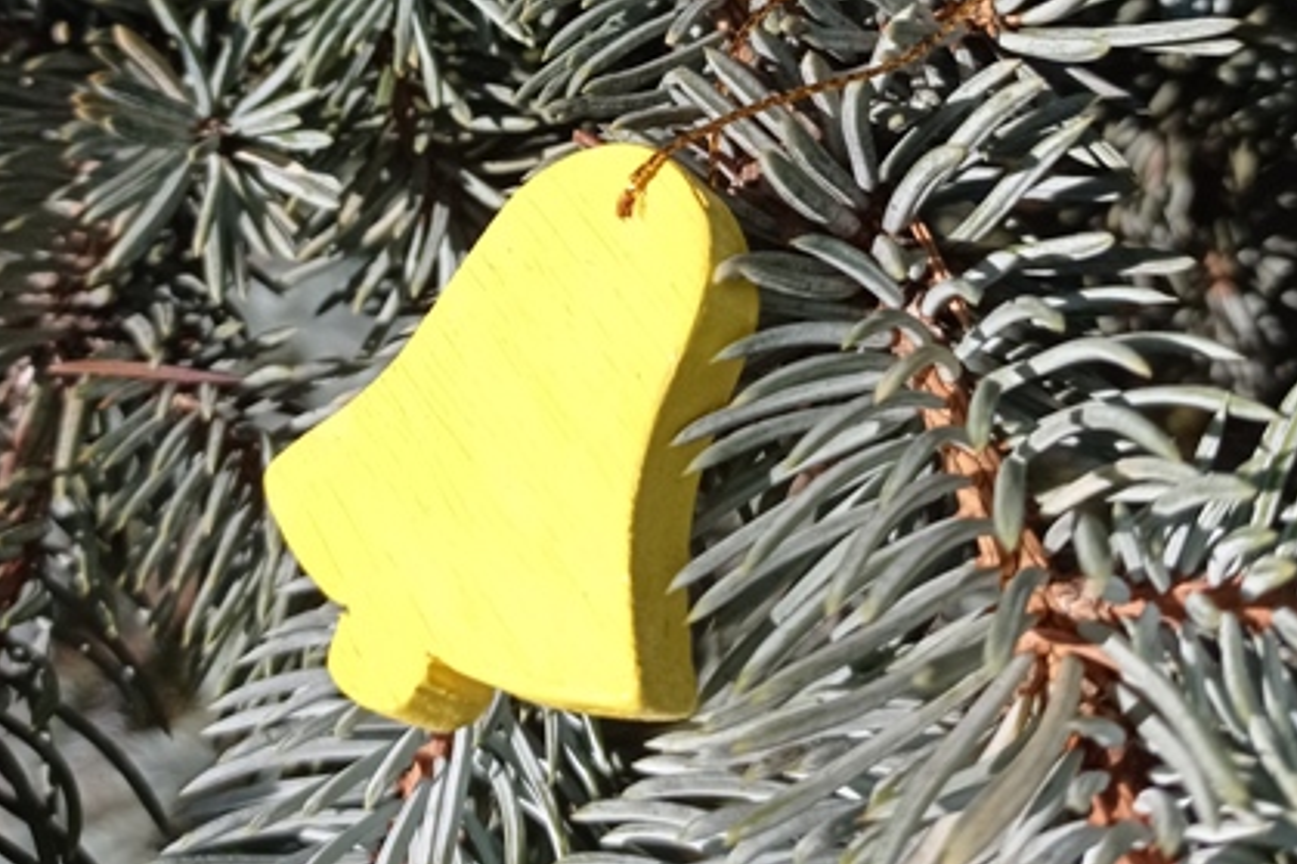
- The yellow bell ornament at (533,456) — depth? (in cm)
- From the viewpoint of this photo, the yellow bell ornament at (533,456) is 22.4 cm away.
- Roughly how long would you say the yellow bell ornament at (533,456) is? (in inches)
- Judging from the image, the yellow bell ornament at (533,456) is about 2.0 in long.
